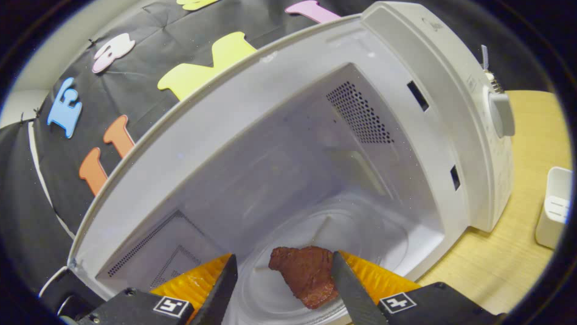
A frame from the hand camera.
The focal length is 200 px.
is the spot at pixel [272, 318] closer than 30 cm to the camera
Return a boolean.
true
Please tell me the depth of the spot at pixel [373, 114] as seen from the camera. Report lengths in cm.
12.7 cm
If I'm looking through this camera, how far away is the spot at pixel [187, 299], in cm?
6.5 cm
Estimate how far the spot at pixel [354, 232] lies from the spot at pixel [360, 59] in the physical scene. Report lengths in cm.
23.6 cm
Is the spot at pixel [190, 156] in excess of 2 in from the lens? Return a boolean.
true
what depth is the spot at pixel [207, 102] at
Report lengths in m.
0.082 m
